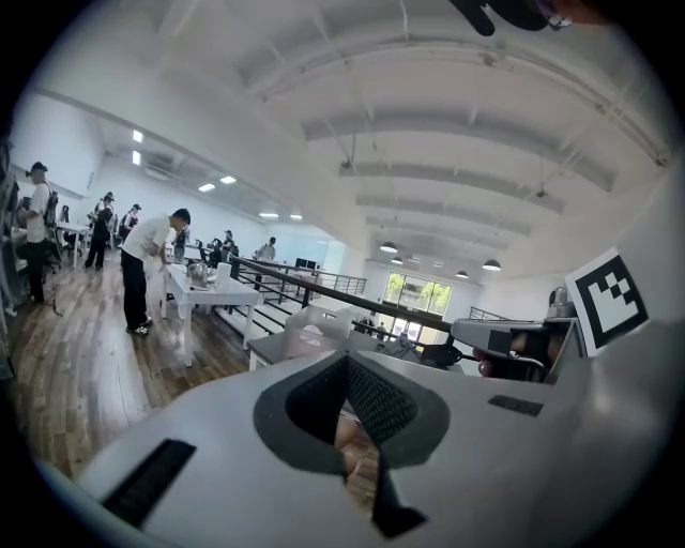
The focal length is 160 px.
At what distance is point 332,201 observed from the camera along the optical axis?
4.061 meters

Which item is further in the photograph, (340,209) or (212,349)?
(340,209)

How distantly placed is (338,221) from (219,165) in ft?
11.121

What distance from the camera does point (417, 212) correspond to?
463.4cm

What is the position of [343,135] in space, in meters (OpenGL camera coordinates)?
(-0.016, 2.304, -2.235)

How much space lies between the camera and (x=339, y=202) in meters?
4.397

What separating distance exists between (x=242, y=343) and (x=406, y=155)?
4.251 meters

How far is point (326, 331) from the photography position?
866mm

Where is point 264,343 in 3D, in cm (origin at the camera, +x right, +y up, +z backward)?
(-42.1, -37.8, -77.2)

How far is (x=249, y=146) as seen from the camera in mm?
1757

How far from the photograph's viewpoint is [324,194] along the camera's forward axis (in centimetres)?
368.9

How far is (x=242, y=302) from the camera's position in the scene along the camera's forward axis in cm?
147.7

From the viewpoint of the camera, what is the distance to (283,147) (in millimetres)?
2251

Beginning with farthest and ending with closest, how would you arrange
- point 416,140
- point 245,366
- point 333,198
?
point 333,198, point 416,140, point 245,366

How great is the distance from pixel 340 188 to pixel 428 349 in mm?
4437

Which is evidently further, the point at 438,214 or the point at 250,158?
the point at 438,214

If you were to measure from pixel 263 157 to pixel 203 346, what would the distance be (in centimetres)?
269.1
